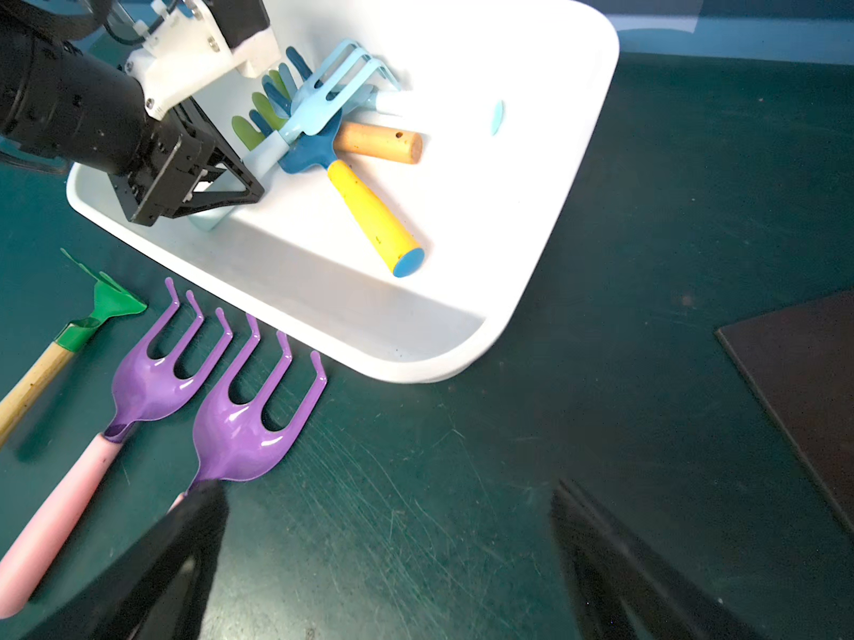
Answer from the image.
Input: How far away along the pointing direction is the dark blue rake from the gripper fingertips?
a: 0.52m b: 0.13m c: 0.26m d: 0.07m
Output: c
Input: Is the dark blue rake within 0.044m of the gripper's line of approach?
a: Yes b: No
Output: b
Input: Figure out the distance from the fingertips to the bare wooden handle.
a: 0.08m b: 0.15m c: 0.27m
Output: c
